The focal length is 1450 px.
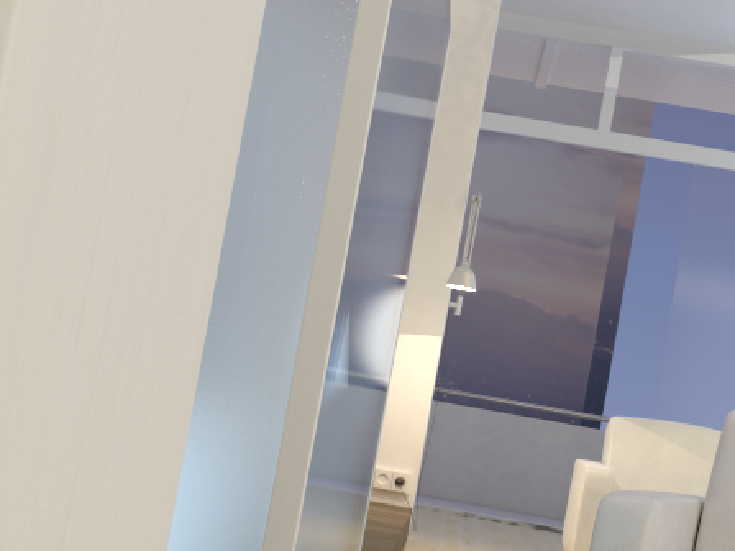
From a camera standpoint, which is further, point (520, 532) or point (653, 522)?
point (520, 532)

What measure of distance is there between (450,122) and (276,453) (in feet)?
20.6

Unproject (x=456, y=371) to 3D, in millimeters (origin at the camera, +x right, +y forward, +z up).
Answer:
(991, 16075, -1066)

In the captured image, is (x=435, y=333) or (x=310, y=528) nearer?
(x=310, y=528)

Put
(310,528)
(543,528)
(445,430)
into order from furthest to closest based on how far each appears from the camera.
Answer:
(445,430) → (543,528) → (310,528)

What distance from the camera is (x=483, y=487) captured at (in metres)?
11.3

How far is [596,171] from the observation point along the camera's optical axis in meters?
17.2

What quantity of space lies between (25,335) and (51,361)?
0.03 metres

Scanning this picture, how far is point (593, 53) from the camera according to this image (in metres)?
10.8

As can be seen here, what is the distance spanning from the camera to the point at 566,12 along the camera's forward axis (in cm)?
1019

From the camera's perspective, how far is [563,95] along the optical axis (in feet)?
57.2

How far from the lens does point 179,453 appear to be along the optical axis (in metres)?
0.70

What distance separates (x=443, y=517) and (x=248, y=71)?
9.20 m

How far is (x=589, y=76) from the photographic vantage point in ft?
37.8

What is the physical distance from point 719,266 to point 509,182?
6.29 metres

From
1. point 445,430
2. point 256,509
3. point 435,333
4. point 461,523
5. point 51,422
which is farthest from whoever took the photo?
point 445,430

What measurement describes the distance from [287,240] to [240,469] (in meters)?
0.27

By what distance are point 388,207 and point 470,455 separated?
30.2 feet

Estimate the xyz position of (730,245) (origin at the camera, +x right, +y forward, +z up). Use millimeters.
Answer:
(2570, 10284, 212)

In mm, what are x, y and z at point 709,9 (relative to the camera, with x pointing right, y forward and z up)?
(2229, 9544, 1733)

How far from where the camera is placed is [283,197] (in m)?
1.72

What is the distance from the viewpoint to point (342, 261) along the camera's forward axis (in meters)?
1.70

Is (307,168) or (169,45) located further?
(307,168)
